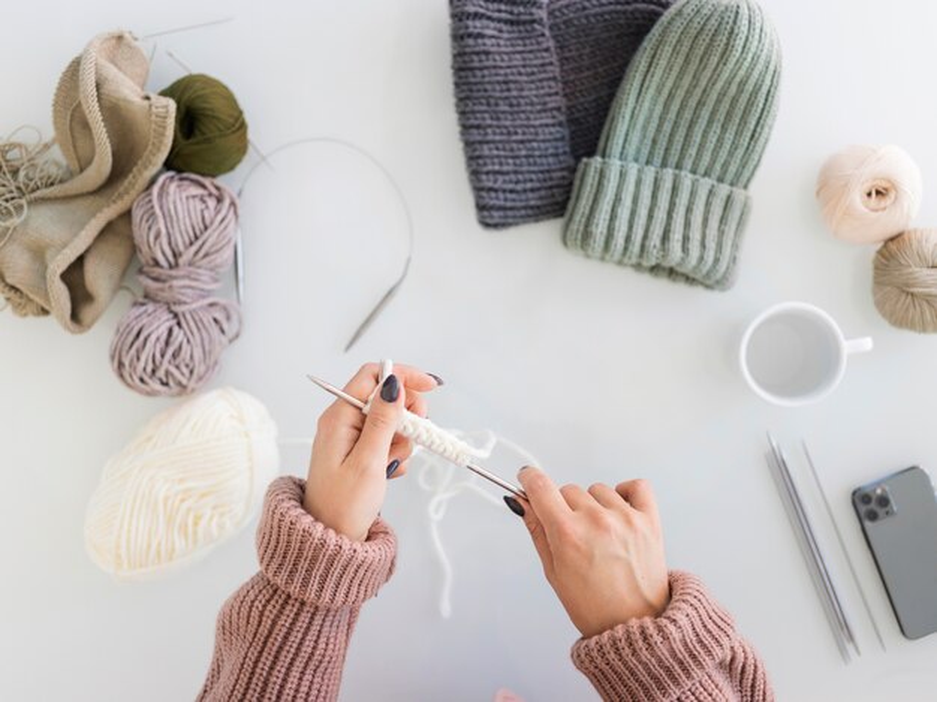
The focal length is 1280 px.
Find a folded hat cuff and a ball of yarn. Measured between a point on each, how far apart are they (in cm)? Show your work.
Folded hat cuff: at (657, 220), depth ≈ 111.7 cm
Ball of yarn: at (178, 286), depth ≈ 108.8 cm
Offset in the image plane ≈ 41.6 cm
Depth offset = 111.7 − 108.8 = 2.9 cm
Distance = √(offset in the image plane² + depth offset²) = √(41.6² + 2.9²) = 41.7 cm
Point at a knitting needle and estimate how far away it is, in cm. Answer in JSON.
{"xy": [810, 551], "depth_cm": 112.6}
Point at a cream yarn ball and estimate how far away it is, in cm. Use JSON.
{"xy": [183, 485], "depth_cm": 107.1}
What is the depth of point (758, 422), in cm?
114.0
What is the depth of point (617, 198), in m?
1.113
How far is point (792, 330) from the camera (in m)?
1.113
